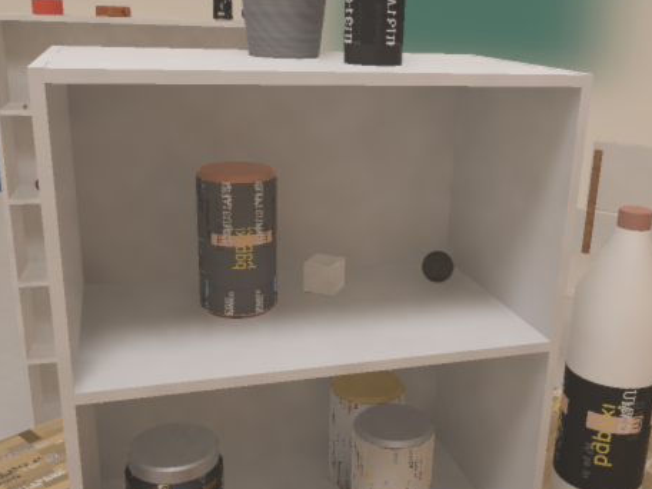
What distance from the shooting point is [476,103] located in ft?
2.347

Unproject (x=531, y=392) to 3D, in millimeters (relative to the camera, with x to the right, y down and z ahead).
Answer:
(177, 127, 644)

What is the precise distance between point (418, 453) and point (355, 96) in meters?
0.335

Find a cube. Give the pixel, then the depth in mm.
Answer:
(323, 275), 695 mm

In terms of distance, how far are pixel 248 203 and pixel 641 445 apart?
0.431 m

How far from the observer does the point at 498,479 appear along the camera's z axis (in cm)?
71.4

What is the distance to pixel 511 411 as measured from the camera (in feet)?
2.236

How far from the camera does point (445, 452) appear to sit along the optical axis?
83.3 cm

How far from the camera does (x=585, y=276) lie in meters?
0.693

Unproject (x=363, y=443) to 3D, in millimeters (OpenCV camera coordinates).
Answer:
(34, 174, 663)

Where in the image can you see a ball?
(438,266)

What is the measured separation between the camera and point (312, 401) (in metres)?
0.816

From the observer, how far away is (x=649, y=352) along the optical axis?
66.7 centimetres

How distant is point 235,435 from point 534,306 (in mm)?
353

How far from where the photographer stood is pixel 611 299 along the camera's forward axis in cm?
66.0
